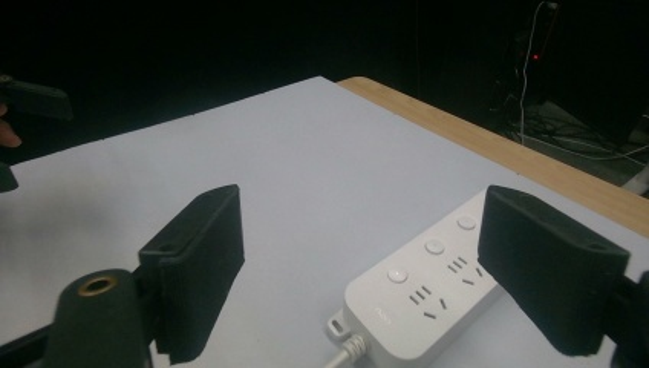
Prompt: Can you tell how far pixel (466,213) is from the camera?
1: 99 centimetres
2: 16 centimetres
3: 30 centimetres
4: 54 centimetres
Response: 3

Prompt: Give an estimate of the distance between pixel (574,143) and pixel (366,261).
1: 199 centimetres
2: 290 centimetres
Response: 1

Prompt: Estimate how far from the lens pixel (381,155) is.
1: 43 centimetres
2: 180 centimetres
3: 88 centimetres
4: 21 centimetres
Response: 1

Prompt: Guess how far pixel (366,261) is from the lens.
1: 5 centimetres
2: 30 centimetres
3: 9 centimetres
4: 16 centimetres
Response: 2

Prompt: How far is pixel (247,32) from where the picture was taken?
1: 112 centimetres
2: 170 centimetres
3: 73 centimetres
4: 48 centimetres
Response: 3

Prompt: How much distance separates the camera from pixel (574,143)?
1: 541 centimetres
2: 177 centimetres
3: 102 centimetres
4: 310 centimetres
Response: 2

